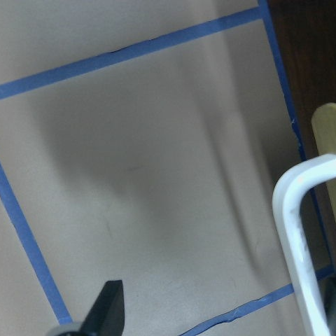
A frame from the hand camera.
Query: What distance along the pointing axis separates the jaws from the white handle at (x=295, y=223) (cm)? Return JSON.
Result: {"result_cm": 1.1}
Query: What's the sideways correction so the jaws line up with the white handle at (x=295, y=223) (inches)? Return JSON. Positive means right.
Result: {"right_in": 1.5}
